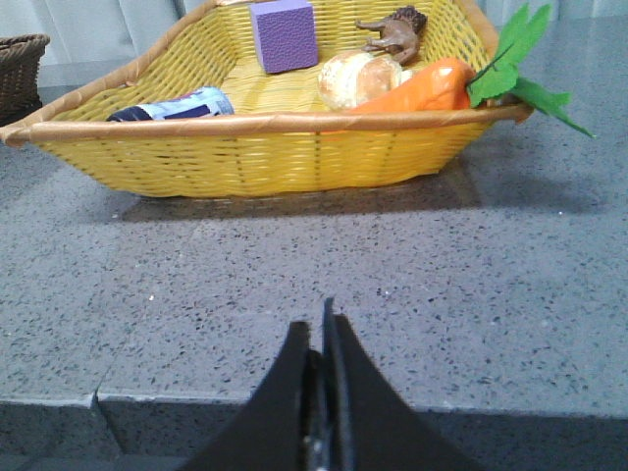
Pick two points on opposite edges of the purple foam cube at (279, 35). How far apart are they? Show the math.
Real span ≈ 6.4 cm
Edges: (254, 39), (314, 31)
Span in the image = sqrt((314 - 254)^2 + (39 - 31)^2) = 61 px
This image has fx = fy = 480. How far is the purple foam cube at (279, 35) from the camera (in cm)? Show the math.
Distance from the camera = focal length * real span / span in the image = 480 * 6.4 / 61 = 50.4 cm
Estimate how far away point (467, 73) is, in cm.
26.0
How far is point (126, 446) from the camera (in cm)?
20.4
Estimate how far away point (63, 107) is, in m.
0.325
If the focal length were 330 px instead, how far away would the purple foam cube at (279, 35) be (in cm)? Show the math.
Distance from the camera = focal length * real span / span in the image = 330 * 6.4 / 61 = 34.6 cm
